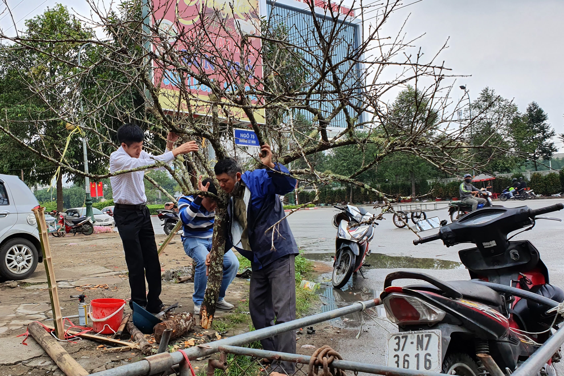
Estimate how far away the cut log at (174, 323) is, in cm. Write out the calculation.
Edge pixels: (154, 337), (194, 317)
Physical span: about 37.7 cm
Apparent span = sqrt((194 - 154)^2 + (337 - 317)^2) = 45 px
Focal length: about 420 px
Depth = focal length * physical span / apparent span = 420 * 37.7 / 45 = 351.9 cm
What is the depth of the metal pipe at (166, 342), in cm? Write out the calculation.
Edge pixels: (169, 328), (160, 353)
Physical span: about 9.7 cm
Apparent span = sqrt((169 - 160)^2 + (353 - 328)^2) = 27 px
Depth = focal length * physical span / apparent span = 420 * 9.7 / 27 = 150.9 cm
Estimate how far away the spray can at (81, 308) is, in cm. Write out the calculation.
Edge pixels: (78, 295), (87, 324)
Physical span: about 27.6 cm
Apparent span = sqrt((87 - 78)^2 + (324 - 295)^2) = 30 px
Depth = focal length * physical span / apparent span = 420 * 27.6 / 30 = 386.4 cm
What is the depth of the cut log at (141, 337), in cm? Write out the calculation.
Edge pixels: (129, 319), (151, 355)
Physical span: about 32.7 cm
Apparent span = sqrt((151 - 129)^2 + (355 - 319)^2) = 42 px
Depth = focal length * physical span / apparent span = 420 * 32.7 / 42 = 327.0 cm
